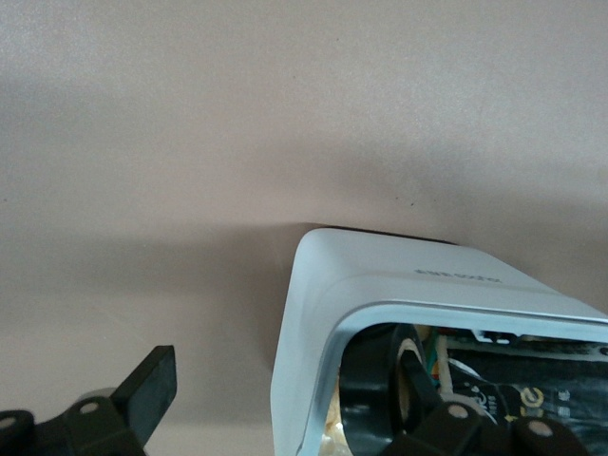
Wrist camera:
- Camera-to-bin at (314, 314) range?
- 163mm
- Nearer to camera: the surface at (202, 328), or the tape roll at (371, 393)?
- the tape roll at (371, 393)
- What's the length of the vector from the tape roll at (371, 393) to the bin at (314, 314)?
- 42mm
